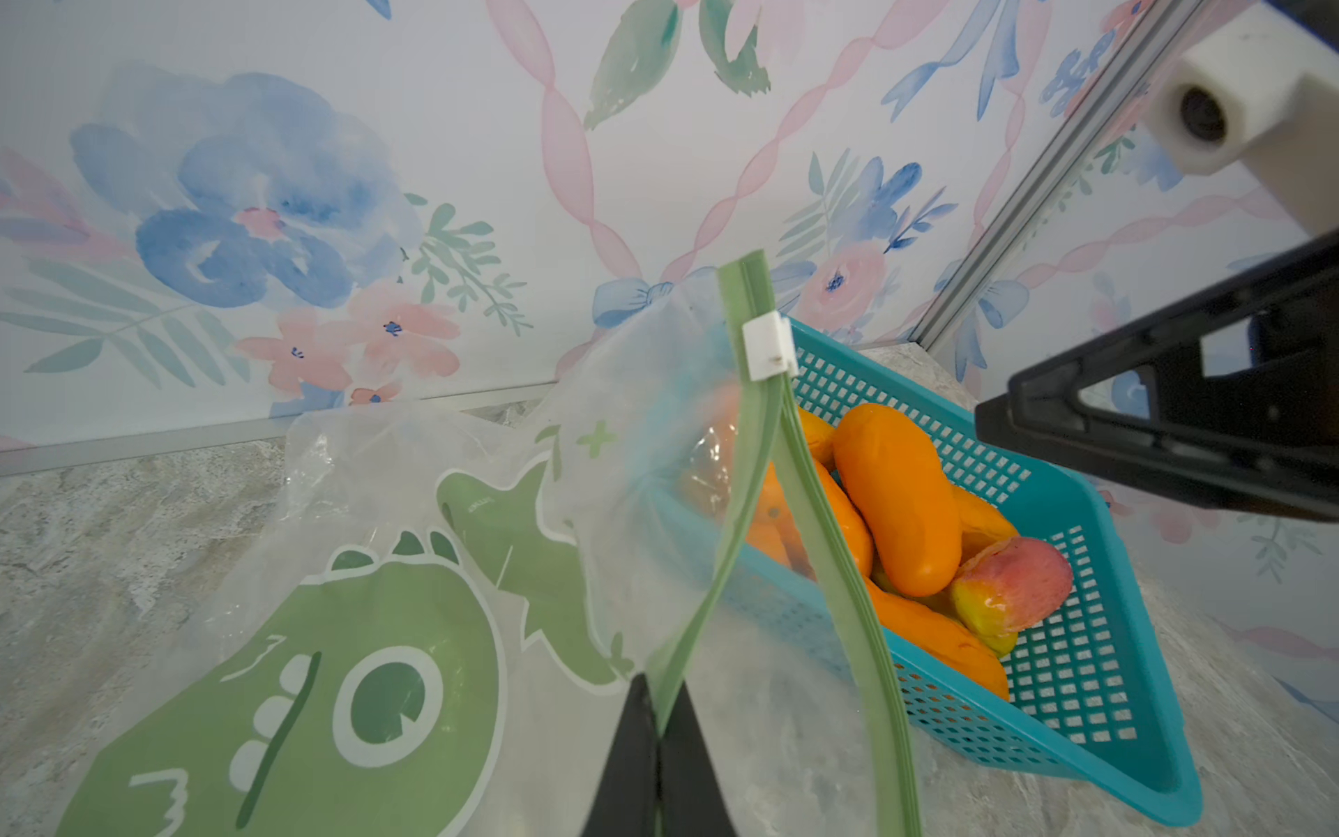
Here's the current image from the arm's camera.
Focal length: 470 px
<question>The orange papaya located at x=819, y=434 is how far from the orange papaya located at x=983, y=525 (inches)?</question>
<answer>5.9</answer>
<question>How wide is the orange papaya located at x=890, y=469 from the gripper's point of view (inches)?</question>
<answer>2.6</answer>
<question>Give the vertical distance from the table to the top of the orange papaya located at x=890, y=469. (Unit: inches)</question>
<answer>4.4</answer>
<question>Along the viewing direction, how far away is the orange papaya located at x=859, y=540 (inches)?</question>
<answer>13.9</answer>
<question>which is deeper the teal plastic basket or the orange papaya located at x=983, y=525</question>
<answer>orange papaya</answer>
